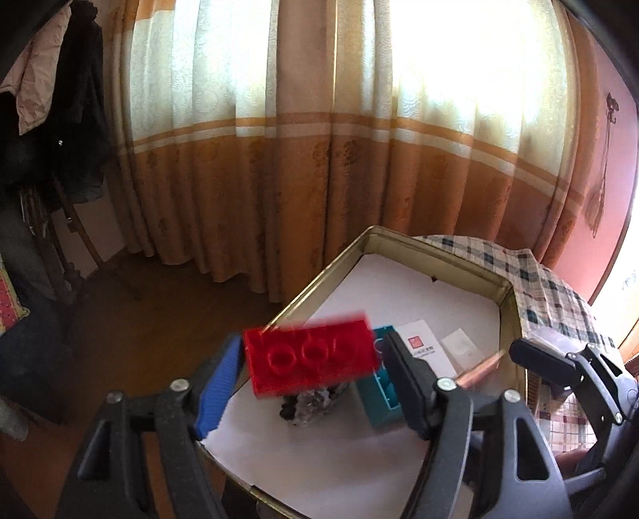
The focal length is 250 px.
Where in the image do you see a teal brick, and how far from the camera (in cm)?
(380, 393), 12.7 cm

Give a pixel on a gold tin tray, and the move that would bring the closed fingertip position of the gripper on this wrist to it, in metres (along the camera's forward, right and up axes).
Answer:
(467, 273), offset (0.118, 0.184, 0.034)

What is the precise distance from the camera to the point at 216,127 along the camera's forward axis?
2.264ft

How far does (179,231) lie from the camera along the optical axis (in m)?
1.08

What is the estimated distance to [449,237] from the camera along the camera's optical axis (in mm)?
379

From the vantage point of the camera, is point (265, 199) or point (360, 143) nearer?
point (360, 143)

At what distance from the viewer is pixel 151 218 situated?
1045 mm

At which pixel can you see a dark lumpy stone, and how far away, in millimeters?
(310,403), 134 millimeters

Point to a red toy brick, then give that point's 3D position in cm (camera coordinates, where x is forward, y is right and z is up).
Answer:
(310, 357), at (10.3, -0.1, -3.7)

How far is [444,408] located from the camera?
61 millimetres

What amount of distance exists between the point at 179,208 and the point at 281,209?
2.096ft

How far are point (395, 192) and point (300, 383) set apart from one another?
2.051 ft

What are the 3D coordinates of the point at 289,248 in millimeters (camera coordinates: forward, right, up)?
(738, -69, 75)

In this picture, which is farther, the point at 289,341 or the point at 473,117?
the point at 473,117

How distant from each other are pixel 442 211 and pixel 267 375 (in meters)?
0.66

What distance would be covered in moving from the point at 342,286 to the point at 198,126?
81.3 cm

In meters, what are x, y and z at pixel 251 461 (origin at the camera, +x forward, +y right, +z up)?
(0.120, -0.039, -0.122)

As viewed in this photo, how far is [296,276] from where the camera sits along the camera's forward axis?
0.81 m

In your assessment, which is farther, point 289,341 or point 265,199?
point 265,199

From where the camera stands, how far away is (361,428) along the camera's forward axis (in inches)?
5.64

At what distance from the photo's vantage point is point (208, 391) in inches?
2.75
